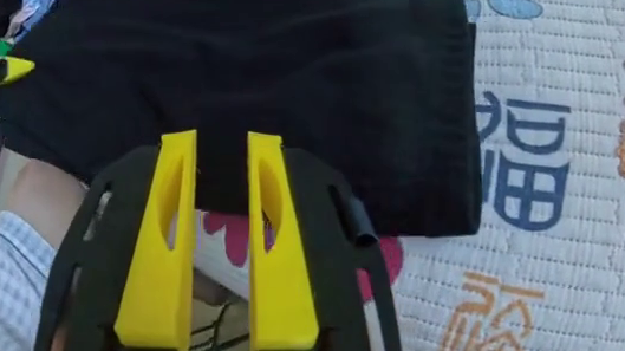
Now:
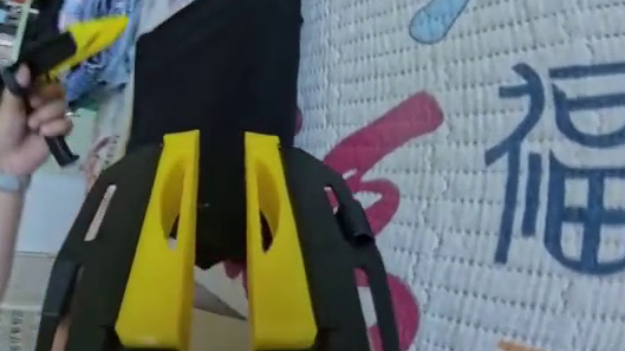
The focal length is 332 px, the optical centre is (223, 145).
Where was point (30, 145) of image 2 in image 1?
moved
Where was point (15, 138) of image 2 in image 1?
moved
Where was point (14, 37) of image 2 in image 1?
out of view
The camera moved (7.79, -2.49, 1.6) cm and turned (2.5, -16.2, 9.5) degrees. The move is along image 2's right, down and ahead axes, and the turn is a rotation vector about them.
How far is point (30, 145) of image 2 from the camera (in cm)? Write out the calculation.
Same point in image 1: it moved, so can't triangulate
Depth by eye ~ 32.4 cm
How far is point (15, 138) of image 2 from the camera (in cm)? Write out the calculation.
Same point in image 1: it moved, so can't triangulate
Depth by eye ~ 30.9 cm
